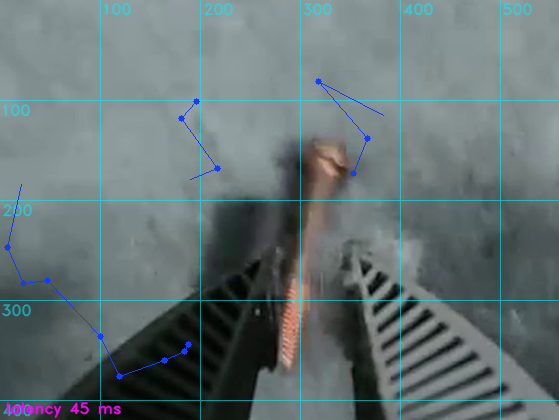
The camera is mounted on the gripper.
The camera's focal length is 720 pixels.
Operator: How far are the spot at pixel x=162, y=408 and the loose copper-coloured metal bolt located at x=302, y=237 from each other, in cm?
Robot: roughly 14 cm
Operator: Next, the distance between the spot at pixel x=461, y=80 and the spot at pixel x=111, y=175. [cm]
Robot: Close to 13 cm.
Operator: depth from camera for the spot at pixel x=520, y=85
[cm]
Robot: I'd say 26 cm.
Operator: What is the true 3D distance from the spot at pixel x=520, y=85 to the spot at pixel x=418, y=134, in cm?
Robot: Estimated: 4 cm.
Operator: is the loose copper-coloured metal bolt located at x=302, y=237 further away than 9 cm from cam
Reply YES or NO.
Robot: YES
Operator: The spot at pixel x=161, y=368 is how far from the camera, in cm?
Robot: It's roughly 10 cm from the lens.
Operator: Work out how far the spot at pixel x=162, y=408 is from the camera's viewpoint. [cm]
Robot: 9 cm from the camera.
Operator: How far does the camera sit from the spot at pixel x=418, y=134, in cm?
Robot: Around 25 cm.
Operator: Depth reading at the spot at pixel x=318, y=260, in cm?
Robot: About 23 cm from the camera.
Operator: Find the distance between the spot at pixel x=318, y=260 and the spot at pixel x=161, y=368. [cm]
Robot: ~13 cm
